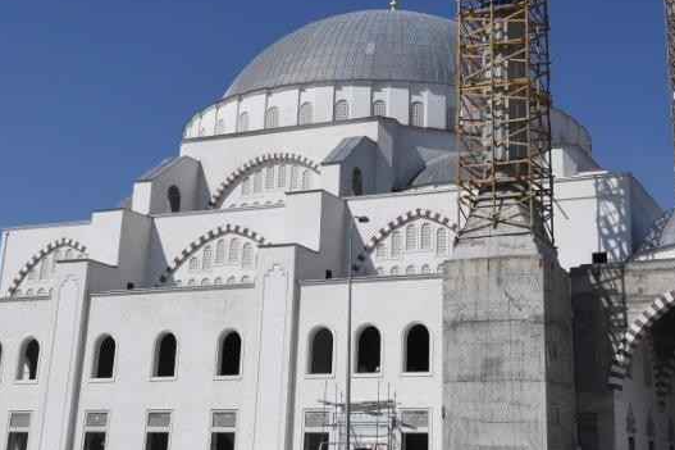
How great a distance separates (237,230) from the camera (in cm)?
3286

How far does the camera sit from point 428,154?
3542cm

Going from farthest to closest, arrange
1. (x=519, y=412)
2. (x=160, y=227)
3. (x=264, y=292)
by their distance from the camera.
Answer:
(x=160, y=227)
(x=264, y=292)
(x=519, y=412)

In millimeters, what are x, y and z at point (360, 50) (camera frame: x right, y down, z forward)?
(804, -6030, 37707)

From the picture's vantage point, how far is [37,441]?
100ft

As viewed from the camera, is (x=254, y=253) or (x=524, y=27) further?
(x=254, y=253)

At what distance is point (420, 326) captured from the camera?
87.9ft

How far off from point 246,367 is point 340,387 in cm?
274

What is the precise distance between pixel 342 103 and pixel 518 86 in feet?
34.6

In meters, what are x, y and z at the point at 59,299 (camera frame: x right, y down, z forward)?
(-7.70, 2.00, 31.62)

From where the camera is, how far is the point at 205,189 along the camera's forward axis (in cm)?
3667

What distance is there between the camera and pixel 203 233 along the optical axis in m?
33.6

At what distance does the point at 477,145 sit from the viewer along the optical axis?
1086 inches

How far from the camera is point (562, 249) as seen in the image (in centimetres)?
2999

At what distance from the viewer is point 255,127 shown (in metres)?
37.5

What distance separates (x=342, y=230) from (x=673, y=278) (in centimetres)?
988

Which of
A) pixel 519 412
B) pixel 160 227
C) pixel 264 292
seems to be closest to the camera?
pixel 519 412

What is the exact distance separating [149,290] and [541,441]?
1204cm

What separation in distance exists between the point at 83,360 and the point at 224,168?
845 centimetres

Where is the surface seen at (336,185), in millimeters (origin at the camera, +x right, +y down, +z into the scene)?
(-18, -1179, 32271)

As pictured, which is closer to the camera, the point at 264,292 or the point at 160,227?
the point at 264,292

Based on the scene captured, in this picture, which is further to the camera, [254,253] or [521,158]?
[254,253]

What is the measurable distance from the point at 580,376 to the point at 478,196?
16.1 feet
